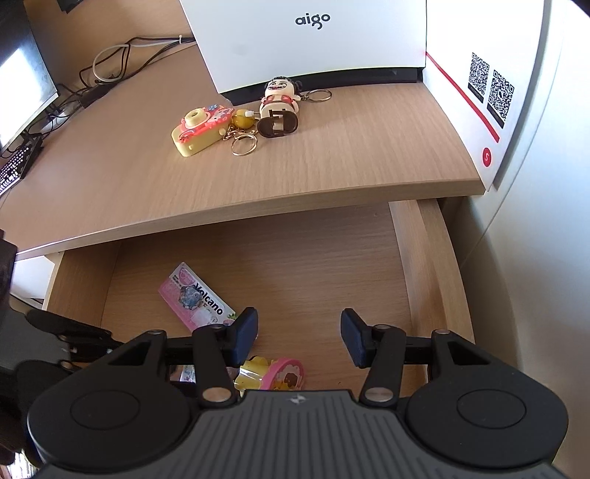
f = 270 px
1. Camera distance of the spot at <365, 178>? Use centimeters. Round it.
17 cm.
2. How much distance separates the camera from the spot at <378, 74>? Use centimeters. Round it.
21 cm.
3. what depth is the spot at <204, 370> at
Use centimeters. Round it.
7 cm.
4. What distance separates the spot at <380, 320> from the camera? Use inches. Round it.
10 in.
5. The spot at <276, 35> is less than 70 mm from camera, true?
Nope.
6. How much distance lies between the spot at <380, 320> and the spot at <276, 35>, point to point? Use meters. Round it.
0.27 m.
